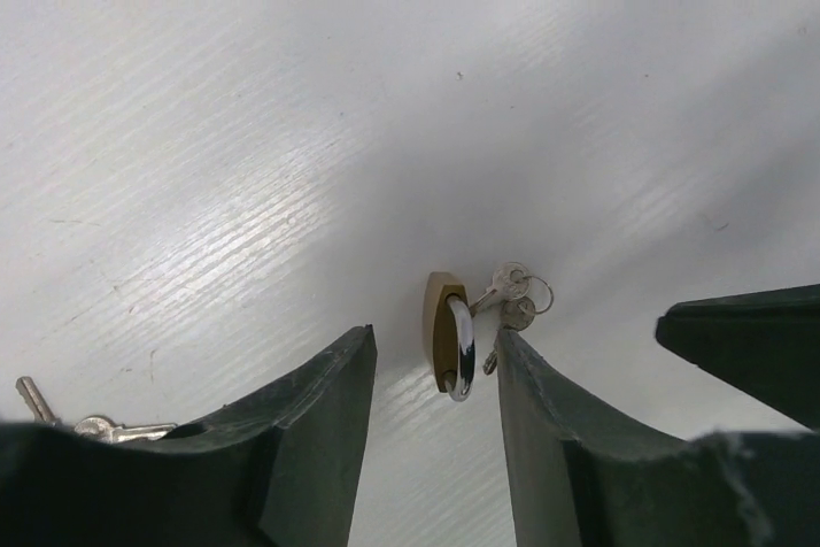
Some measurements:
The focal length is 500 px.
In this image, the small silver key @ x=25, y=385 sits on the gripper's left.
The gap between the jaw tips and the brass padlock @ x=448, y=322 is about 0.3 inches.
